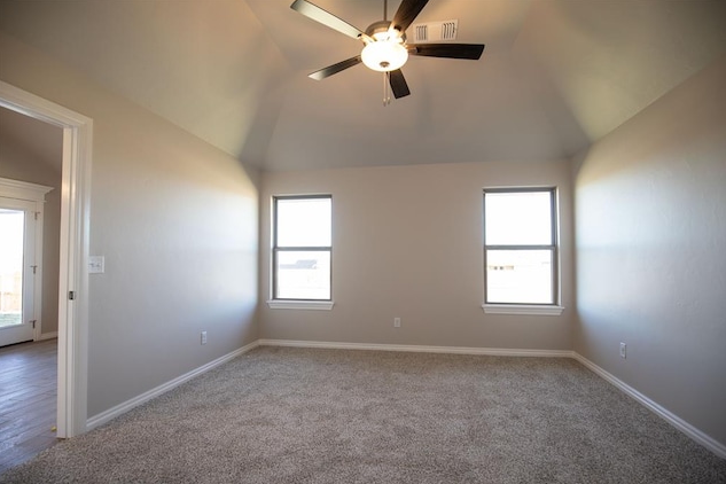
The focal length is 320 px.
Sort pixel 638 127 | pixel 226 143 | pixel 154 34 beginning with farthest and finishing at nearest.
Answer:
pixel 226 143 → pixel 638 127 → pixel 154 34

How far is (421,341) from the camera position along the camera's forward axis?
415cm

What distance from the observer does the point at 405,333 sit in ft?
13.7

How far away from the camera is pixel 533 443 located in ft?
6.87

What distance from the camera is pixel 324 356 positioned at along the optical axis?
392 centimetres

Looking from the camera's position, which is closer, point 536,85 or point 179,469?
point 179,469

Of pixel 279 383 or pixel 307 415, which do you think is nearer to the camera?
pixel 307 415

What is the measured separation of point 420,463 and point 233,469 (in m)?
1.07

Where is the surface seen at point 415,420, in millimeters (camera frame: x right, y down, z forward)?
(387, 1310, 2382)

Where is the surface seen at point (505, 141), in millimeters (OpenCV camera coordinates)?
(1672, -1181, 3812)

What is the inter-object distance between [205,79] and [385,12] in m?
1.62

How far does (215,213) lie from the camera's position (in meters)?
3.55

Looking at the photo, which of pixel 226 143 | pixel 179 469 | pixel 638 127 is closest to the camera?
pixel 179 469

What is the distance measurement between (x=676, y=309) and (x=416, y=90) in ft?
9.26

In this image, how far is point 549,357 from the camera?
3835mm

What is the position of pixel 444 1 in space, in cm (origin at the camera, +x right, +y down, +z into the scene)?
(59, -174, 235)

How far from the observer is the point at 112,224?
95.1 inches

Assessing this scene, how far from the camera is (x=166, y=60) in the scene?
245cm

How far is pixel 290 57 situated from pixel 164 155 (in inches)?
57.6

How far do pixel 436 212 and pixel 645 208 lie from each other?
2.04 meters

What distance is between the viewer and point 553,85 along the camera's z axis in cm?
307

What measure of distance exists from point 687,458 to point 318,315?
11.5ft

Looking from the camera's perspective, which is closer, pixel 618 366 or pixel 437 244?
pixel 618 366
